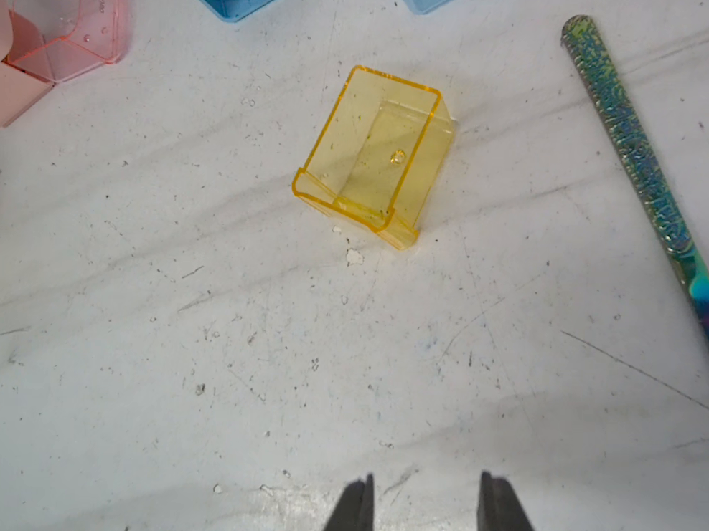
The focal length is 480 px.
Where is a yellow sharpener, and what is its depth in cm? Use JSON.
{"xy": [367, 179], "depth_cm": 22.7}
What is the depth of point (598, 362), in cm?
18.4
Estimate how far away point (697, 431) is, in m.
0.171
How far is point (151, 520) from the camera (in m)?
0.224
